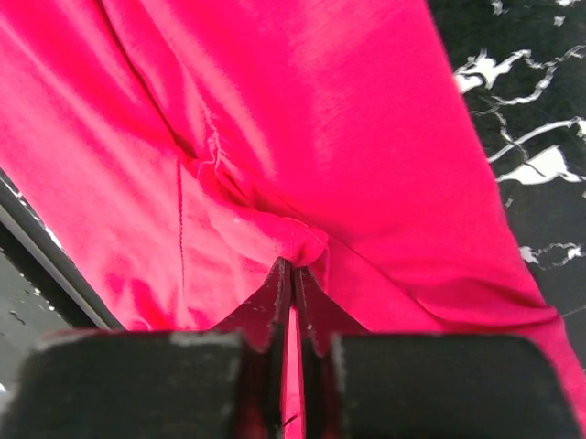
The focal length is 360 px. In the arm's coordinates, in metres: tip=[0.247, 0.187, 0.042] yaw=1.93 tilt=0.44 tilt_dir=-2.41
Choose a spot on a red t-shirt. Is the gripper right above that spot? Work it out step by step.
Red t-shirt: pixel (298, 248)
Where the gripper would land: (302, 238)
Error right in the image ≈ 0.001 m
Error up in the image ≈ 0.009 m (measured parallel to the ground, though from here the point appears below the landing spot)
Image right, in the arm's axes = (cos(yaw), sin(yaw)) = (cos(1.93), sin(1.93)) = (-0.352, 0.936)
Image up, in the arm's axes = (-sin(yaw), cos(yaw)) = (-0.936, -0.352)
Move = error right × image right + error up × image up = 0.001 × (-0.352, 0.936) + 0.009 × (-0.936, -0.352) = (-0.009, -0.002) m
Goal = tip + move = (0.247, 0.187) + (-0.009, -0.002) = (0.238, 0.185) m
Length of the move = √((-0.009)² + (-0.002)²) = 0.009 m
Lined up (within 0.02 m)? 0.009 < 0.02, so yes
